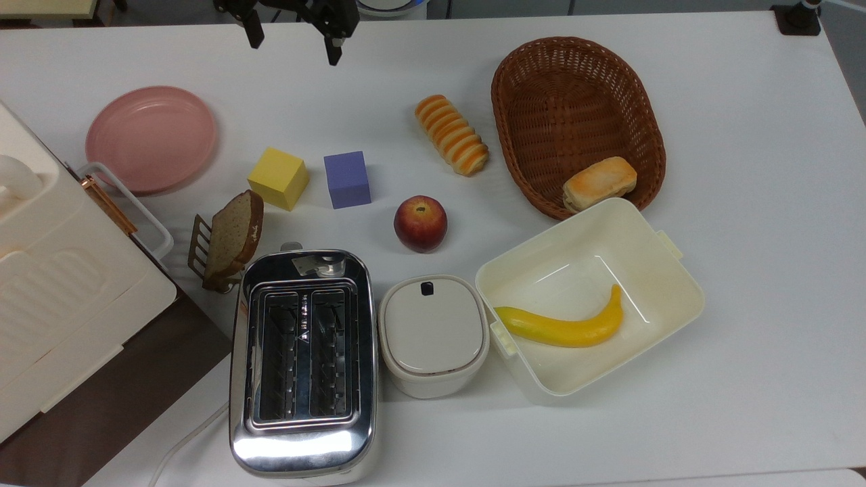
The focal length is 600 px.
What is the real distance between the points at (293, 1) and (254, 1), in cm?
4.7
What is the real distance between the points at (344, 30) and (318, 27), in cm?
2.8
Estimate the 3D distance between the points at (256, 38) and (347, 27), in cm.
12.5
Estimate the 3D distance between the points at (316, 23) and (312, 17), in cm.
1.2
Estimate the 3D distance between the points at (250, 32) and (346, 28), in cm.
12.1
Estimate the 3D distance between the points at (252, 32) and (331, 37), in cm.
9.8
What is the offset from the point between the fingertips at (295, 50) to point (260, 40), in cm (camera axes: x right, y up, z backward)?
-4.1, 1.2, -0.6
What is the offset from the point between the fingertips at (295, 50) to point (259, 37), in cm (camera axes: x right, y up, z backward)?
-4.1, 1.5, -0.2
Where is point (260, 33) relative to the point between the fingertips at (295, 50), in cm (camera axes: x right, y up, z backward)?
-3.9, 1.9, -0.2
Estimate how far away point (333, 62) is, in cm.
64.8
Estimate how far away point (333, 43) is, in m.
0.631
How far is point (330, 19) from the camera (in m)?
0.624
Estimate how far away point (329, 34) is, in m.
0.613
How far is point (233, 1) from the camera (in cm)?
62.9
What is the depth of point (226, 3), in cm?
62.2
